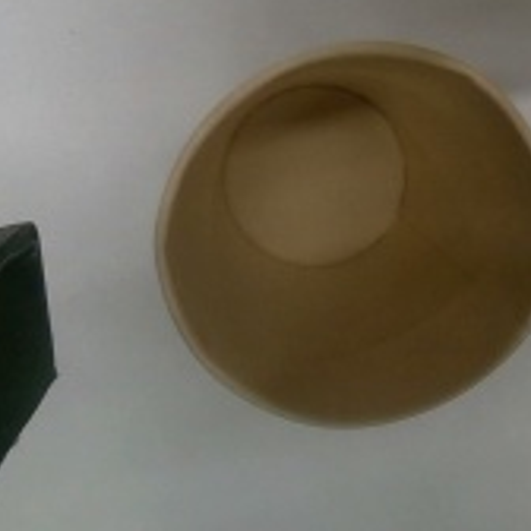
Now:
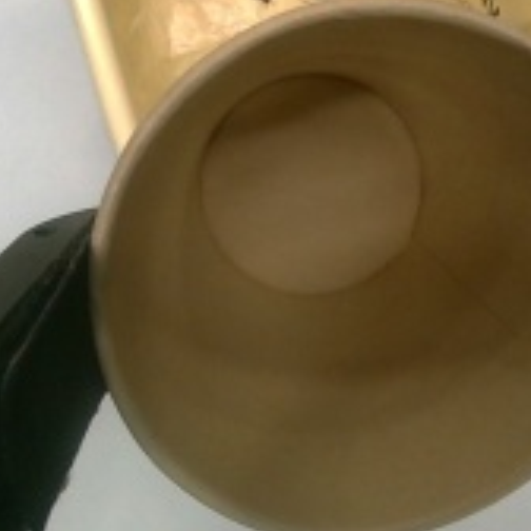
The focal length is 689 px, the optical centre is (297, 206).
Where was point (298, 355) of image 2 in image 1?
moved
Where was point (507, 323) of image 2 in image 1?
on the gripper
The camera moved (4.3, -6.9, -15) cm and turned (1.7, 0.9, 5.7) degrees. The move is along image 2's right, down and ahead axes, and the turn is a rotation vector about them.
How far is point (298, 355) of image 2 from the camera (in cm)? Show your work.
Match in image 1: it moved, so can't triangulate
Depth ≈ 12.2 cm
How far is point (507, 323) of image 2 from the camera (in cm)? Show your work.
Match in image 1: it moves with the camera, so can't triangulate
Depth ≈ 10.3 cm
